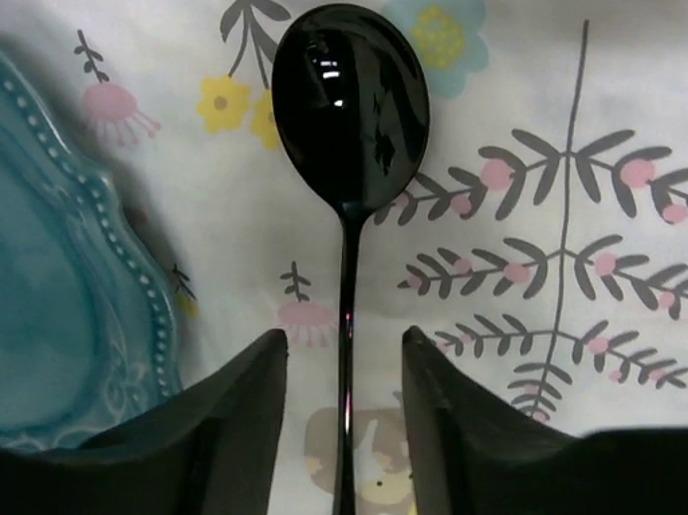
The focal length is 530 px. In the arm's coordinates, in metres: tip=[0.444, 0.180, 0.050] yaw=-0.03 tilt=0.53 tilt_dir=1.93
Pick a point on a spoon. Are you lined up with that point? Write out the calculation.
Spoon: at (349, 145)
Where the gripper would land: (353, 318)
Error right in the picture ≈ 0.003 m
Error up in the picture ≈ 0.054 m
Picture right, in the arm's axes = (cos(yaw), sin(yaw)) = (cos(-0.03), sin(-0.03)) = (1.000, -0.030)
Picture up, in the arm's axes = (-sin(yaw), cos(yaw)) = (0.030, 1.000)
Move = error right × picture right + error up × picture up = 0.003 × (1.000, -0.030) + 0.054 × (0.030, 1.000) = (0.005, 0.054) m
New position = tip + move = (0.444, 0.180) + (0.005, 0.054) = (0.449, 0.234) m
Length of the move = √(0.005² + 0.054²) = 0.054 m
Lined up (within 0.02 m)? 0.054 ≥ 0.02, so no
